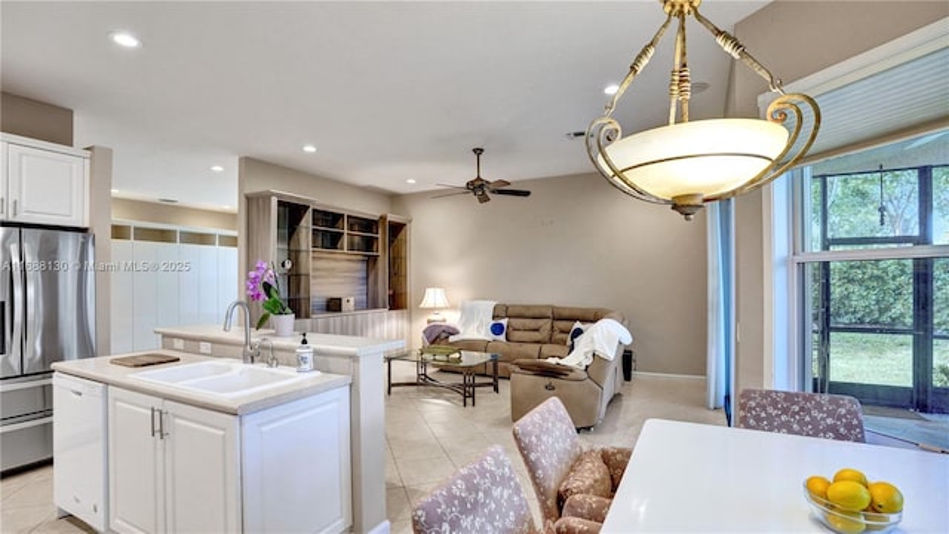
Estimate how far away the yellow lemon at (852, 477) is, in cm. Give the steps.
Edge pixels: (833, 476), (868, 480)
Real size ≈ 9.1 cm
Apparent size = √((868 - 833)² + (480 - 476)²) = 35 px
Focal length ≈ 430 px
Distance from the camera = focal length × real size / apparent size = 430 × 9.1 / 35 = 111.8 cm
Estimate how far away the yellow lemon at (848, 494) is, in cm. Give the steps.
Edge pixels: (827, 496), (870, 496)
Real size ≈ 10.4 cm
Apparent size = 870 - 827 = 43 px
Distance from the camera = focal length × real size / apparent size = 430 × 10.4 / 43 = 104.0 cm
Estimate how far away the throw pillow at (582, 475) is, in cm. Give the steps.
Edge pixels: (557, 494), (611, 482)
Real size ≈ 21.8 cm
Apparent size = √((611 - 557)² + (494 - 482)²) = 55 px
Distance from the camera = focal length × real size / apparent size = 430 × 21.8 / 55 = 170.4 cm
